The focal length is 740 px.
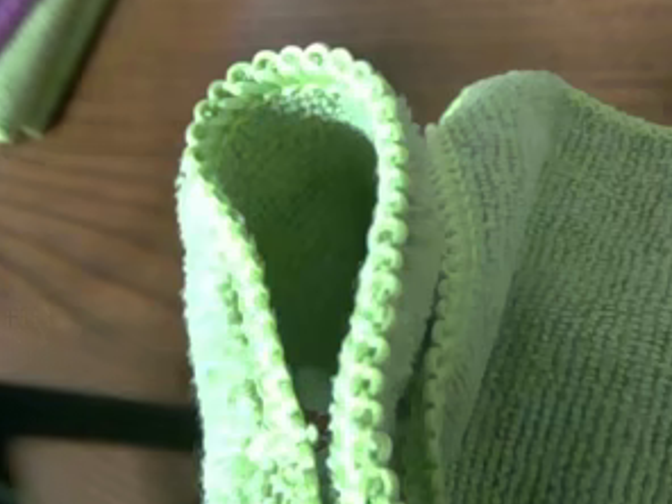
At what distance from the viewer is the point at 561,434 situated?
0.460ft

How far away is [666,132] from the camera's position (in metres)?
0.158

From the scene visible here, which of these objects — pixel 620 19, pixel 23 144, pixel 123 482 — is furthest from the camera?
pixel 23 144

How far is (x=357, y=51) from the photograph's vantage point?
23.0cm

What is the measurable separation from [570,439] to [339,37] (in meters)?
0.149

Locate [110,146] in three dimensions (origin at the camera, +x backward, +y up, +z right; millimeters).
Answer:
(-294, 41, -88)

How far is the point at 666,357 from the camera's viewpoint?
0.454 ft

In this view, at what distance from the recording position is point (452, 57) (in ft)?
0.679

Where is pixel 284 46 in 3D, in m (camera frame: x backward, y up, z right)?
(-0.250, 0.069, -0.017)

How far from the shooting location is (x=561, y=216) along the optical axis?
157mm

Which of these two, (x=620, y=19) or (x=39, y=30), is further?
(x=39, y=30)

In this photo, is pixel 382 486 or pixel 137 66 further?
pixel 137 66

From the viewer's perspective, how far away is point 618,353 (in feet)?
0.466

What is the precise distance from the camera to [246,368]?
8.4cm

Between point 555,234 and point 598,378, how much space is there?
1.26 inches

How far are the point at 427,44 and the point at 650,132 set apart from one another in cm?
7.7

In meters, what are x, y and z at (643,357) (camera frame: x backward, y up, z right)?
(-0.140, -0.021, 0.060)

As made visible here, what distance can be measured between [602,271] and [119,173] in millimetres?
196

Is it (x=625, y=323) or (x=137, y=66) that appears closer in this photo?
(x=625, y=323)

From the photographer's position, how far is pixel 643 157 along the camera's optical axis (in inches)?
6.17

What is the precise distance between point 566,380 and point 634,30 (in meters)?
0.090

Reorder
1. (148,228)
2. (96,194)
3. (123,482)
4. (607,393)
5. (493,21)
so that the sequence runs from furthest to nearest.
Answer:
(96,194) > (148,228) > (123,482) > (493,21) > (607,393)

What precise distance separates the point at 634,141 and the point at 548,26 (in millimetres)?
49
